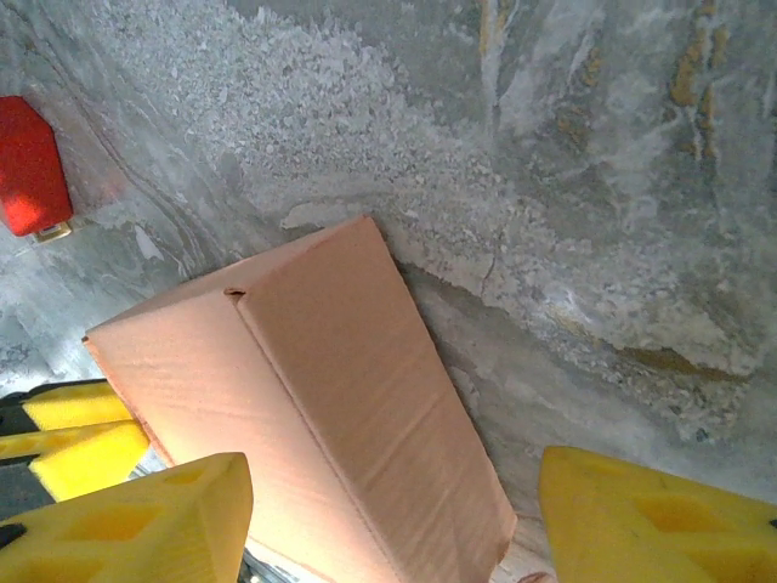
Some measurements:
In the wrist camera image, does the red block seen at column 33, row 191 need to be moved right or left to be at the box seen at column 293, row 357?
=> Right
Does sliding the box seen at column 293, row 357 across to the red block seen at column 33, row 191 bring it closer to the camera or take it farther from the camera?
=> Farther
Which way, up or down in the image, would the red block seen at column 33, row 191 have to slide to end up at the box seen at column 293, row 357?
=> Down
